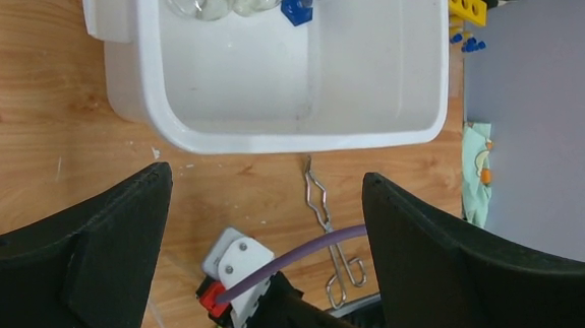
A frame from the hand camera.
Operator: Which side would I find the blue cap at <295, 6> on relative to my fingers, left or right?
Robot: Right.
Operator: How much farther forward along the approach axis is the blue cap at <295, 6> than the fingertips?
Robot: ~370 millimetres.
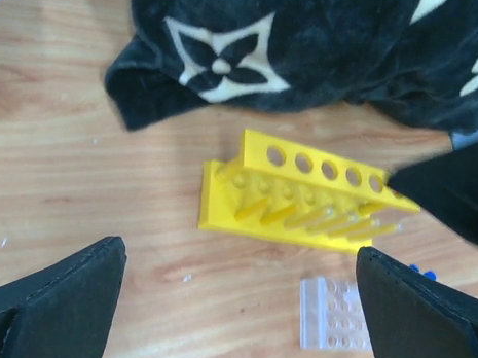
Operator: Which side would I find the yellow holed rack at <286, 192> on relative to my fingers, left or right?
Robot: Right.
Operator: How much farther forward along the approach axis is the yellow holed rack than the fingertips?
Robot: ~191 millimetres.
